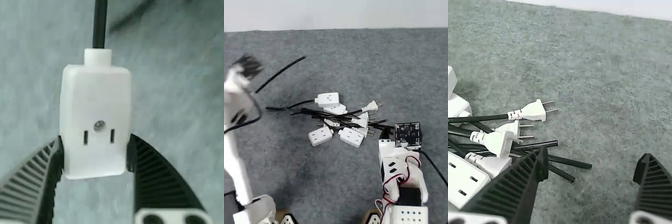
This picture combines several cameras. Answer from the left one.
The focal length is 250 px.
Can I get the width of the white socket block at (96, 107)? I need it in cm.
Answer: About 3.5 cm across.
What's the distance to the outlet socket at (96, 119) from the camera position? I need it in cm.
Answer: It's about 11.8 cm away.
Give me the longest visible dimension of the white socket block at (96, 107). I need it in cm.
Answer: About 6.1 cm.
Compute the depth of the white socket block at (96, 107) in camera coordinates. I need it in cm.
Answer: 11.7 cm from the camera.
